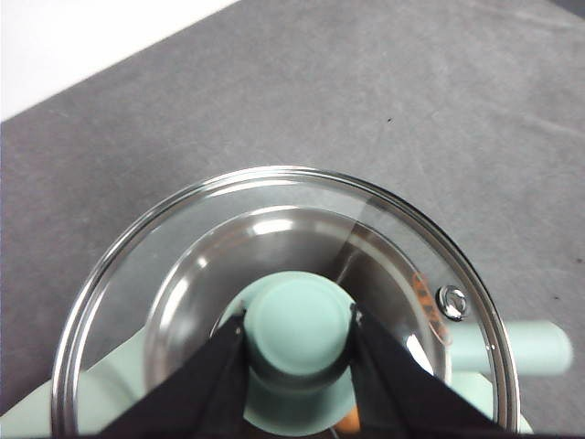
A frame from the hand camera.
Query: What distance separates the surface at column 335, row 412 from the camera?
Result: around 0.118 metres
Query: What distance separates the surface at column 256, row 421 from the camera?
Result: around 0.116 metres
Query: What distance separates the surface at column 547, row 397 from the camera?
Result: around 0.346 metres
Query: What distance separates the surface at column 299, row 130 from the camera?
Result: around 0.473 metres
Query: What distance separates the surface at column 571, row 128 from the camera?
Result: around 0.501 metres
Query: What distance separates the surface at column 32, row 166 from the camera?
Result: around 0.425 metres
